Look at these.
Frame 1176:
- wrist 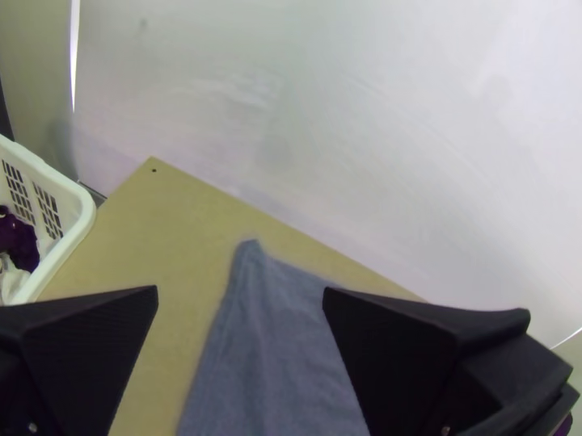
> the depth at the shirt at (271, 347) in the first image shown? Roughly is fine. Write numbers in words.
Thirty-one centimetres.
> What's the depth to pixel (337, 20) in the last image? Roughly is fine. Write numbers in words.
Thirty-two centimetres.
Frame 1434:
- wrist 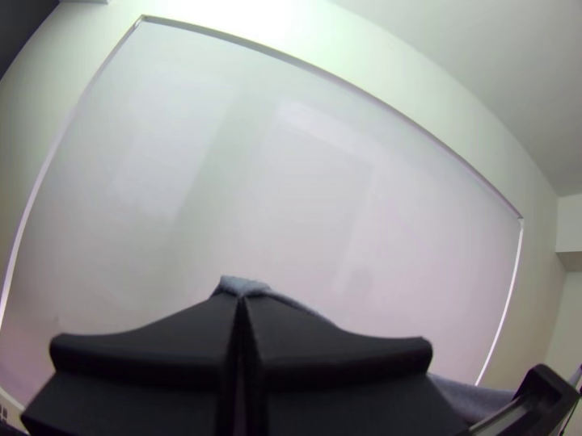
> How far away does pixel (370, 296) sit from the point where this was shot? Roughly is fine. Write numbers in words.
Eighty centimetres.
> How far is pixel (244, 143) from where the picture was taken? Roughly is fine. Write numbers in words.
Seventy-six centimetres.
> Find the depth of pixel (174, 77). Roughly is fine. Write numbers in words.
Seventy-three centimetres.
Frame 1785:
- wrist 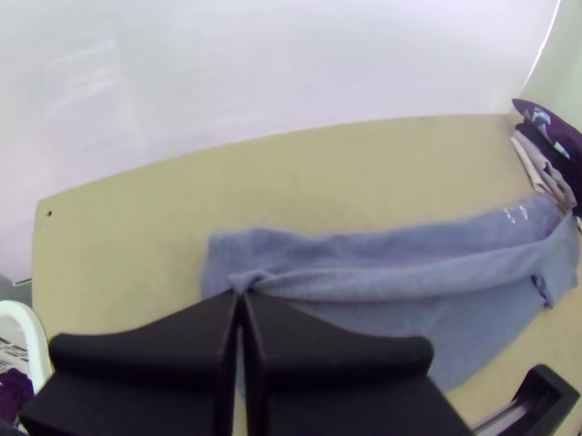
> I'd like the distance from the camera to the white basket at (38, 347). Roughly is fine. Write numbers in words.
Fifteen centimetres.
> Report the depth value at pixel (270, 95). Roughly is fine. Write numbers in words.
Forty-three centimetres.
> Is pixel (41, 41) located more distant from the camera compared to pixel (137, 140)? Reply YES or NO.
NO.
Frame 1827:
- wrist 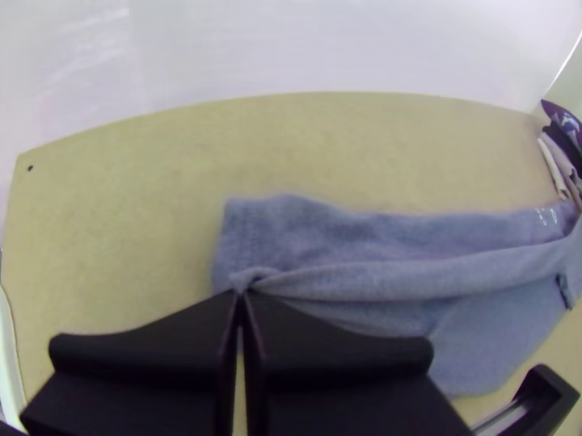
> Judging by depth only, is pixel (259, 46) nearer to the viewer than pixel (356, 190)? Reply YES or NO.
NO.
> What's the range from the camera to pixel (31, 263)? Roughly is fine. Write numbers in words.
Fourteen centimetres.
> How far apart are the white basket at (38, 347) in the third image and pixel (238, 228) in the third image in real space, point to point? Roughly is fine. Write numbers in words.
Twenty-three centimetres.
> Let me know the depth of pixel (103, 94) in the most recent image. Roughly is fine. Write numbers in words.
Twenty-nine centimetres.
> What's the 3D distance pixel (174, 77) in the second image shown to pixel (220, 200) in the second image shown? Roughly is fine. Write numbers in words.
Forty-three centimetres.
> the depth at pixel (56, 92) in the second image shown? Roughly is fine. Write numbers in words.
Sixty-three centimetres.
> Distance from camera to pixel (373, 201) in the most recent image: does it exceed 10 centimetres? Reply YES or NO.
YES.
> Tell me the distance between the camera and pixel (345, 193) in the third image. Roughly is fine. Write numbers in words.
Thirty-one centimetres.
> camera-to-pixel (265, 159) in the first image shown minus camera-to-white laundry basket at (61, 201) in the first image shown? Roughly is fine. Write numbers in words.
Twenty-one centimetres.
